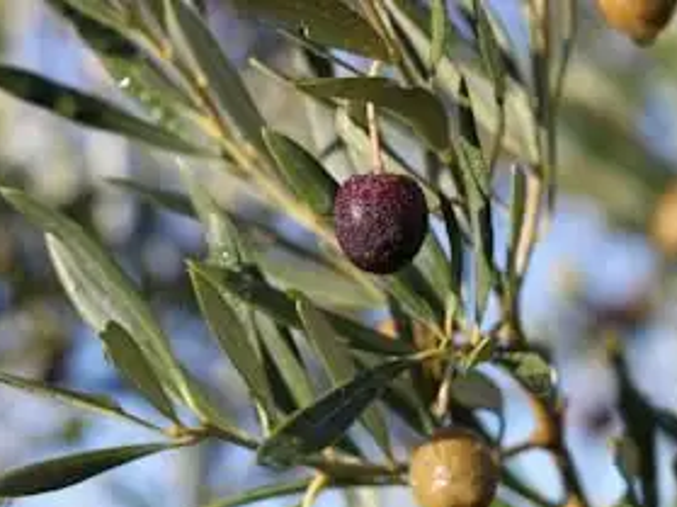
**What depth would a depth sensor at the camera report for the twig at (571, 483)?**
Approximately 49.2 centimeters

**distance camera the unripe green olive at (454, 479)**
Approximately 44.2 centimeters

**What distance is the dark purple olive at (379, 221) from the camera at?**
Approximately 42.2 centimeters

